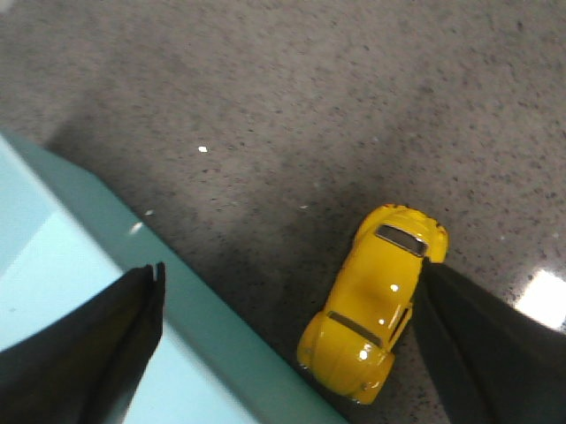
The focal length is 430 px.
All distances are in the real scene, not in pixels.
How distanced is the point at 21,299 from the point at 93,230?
0.532ft

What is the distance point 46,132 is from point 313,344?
276mm

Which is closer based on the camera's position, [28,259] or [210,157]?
[210,157]

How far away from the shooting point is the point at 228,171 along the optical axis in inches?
11.64

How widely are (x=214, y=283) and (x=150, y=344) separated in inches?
7.07

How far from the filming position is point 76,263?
1.017 feet

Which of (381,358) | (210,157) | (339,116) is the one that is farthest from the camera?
(210,157)

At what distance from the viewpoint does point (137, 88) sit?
33.5 cm

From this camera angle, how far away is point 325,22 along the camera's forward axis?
0.992ft

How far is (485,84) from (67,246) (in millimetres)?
300

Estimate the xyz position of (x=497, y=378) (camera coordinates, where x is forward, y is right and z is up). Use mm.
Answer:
(76, 37, -32)

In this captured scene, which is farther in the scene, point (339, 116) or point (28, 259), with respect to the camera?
point (28, 259)

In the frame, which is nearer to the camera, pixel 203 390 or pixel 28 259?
pixel 203 390

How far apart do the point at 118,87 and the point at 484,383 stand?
33.2cm

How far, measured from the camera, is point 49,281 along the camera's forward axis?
12.32 inches

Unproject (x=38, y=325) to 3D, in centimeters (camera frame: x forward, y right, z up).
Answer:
(30.6, -17.2, -9.3)

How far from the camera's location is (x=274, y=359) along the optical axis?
241 millimetres

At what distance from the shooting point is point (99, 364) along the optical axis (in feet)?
0.258

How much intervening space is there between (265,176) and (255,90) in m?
0.064

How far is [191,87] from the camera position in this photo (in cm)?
32.1

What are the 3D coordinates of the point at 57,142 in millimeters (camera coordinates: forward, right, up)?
(345, -178, 39)

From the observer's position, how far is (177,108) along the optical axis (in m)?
0.320

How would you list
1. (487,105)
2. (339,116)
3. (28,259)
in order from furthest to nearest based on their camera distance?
1. (28,259)
2. (339,116)
3. (487,105)
